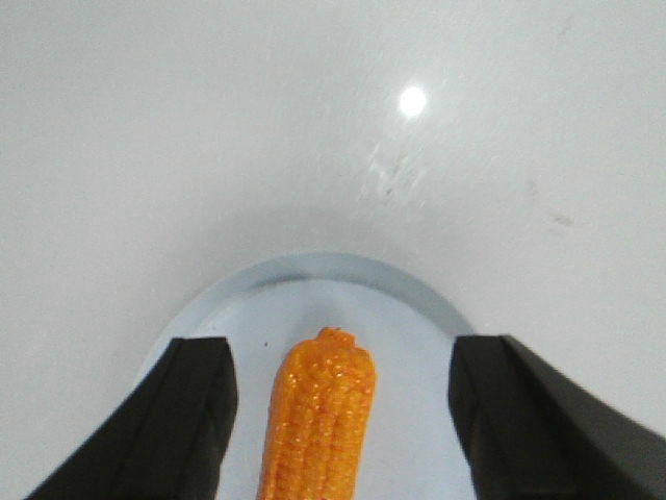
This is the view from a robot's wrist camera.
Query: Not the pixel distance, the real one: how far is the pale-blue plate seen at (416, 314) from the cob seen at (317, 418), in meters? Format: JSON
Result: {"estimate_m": 0.078}
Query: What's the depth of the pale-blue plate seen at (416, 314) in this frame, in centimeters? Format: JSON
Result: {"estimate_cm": 25.3}
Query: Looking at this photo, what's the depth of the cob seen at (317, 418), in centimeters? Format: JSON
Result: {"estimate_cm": 20.2}
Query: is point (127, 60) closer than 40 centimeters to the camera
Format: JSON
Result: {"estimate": true}
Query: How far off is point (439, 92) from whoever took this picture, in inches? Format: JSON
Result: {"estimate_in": 10.8}
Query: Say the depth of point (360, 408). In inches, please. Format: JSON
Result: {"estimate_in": 8.0}
